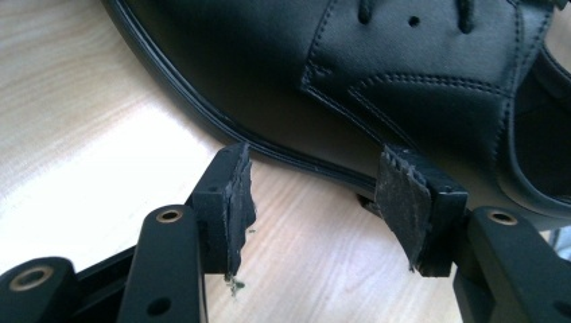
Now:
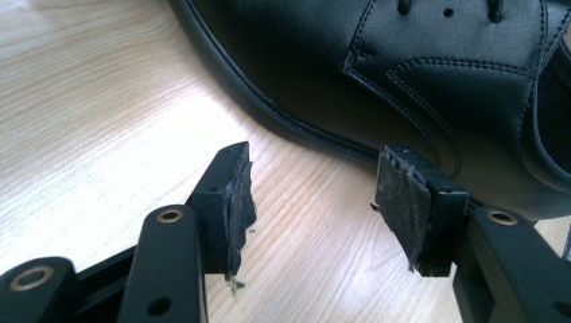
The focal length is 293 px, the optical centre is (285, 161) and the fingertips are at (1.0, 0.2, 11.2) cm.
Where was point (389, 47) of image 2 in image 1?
[350, 61]
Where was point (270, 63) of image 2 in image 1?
[222, 79]
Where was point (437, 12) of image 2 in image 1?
[401, 21]
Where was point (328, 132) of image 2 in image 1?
[293, 150]
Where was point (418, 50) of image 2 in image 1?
[381, 64]
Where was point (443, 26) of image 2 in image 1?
[409, 37]
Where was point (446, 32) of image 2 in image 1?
[412, 44]
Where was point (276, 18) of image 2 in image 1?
[225, 29]
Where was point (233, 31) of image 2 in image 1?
[179, 44]
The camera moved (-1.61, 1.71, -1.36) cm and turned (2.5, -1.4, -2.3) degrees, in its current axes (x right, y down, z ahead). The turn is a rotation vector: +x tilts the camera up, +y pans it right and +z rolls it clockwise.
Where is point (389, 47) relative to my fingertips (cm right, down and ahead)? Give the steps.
Same point in image 1: (350, 61)
Lens distortion: small
With the camera's turn undone = (350, 61) rotated by (-2.5, 1.4, 2.3) degrees = (360, 77)
Parallax in y = 77 − 47 = 30 px
Pixels from centre = 77 − 161 = -84 px
Depth = (focal length × move down − pixels from centre × move ahead) ÷ parallax = (293 × 1.71 − (-84) × (-1.36)) ÷ 30 = (501.03 − 114.24) ÷ 30 = 386.79 ÷ 30 = 12.9 cm
Right of the camera = (x − centre x) × depth ÷ focal length = (389 − 285) × 12.9 ÷ 293 = 4.6 cm
Down from the camera = (y − centre y) × depth ÷ focal length = (47 − 161) × 12.9 ÷ 293 = -5.0 cm
Offset = (right, down, depth) − fingertips = (4.6, -5.0, 12.9) − (1.0, 0.2, 11.2) = (3.6, -5.2, 1.7) cm
Between the fingers? no
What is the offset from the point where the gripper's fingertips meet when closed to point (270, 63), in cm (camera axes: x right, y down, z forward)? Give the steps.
Same point in image 1: (222, 79)
Lens distortion: small
With the camera's turn undone = (222, 79) rotated by (-2.5, 1.4, 2.3) degrees = (233, 91)
Parallax in x = 233 − 270 = -37 px
Pixels from centre = 233 − 285 = -52 px
Depth = (focal length × move right − pixels from centre × move ahead) ÷ parallax = (293 × (-1.61) − (-52) × (-1.36)) ÷ (-37) = (-471.73 − 70.72) ÷ (-37) = -542.45 ÷ (-37) = 14.7 cm
Right of the camera = (x − centre x) × depth ÷ focal length = (270 − 285) × 14.7 ÷ 293 = -0.8 cm
Down from the camera = (y − centre y) × depth ÷ focal length = (63 − 161) × 14.7 ÷ 293 = -4.9 cm
Offset = (right, down, depth) − fingertips = (-0.8, -4.9, 14.7) − (1.0, 0.2, 11.2) = (-1.8, -5.1, 3.5) cm
Between the fingers? no
